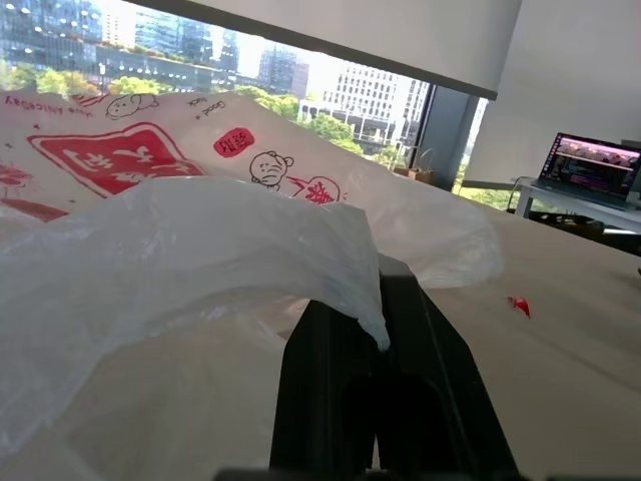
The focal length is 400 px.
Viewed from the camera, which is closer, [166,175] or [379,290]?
[379,290]

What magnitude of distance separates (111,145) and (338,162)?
0.470ft

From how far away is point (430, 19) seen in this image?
854 mm

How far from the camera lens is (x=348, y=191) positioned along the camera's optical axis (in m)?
0.269

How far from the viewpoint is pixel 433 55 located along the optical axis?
888mm

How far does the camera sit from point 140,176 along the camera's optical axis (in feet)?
0.775

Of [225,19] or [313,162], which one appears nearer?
[313,162]

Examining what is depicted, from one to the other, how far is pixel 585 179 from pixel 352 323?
1242 mm

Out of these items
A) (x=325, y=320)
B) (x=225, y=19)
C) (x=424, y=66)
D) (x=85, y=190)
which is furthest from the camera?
(x=424, y=66)

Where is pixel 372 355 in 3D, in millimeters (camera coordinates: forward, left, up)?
(64, -8, -18)

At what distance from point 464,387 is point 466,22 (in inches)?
40.90

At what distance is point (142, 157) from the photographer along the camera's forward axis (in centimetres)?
24.0

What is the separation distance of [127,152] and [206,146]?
49 millimetres

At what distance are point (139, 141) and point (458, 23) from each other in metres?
0.885

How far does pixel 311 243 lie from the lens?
0.075 m

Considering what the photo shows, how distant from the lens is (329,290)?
7.0cm

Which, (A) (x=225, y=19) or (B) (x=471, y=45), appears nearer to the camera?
(A) (x=225, y=19)

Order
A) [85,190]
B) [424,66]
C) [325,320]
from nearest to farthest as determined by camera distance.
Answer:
[325,320], [85,190], [424,66]

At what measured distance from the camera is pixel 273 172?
27.3 centimetres

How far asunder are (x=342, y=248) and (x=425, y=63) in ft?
3.056

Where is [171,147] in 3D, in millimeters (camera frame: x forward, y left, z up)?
(252, 95, 59)

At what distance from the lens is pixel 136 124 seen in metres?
0.244

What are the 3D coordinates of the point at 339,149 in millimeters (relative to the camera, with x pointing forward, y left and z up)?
(288, -12, 66)
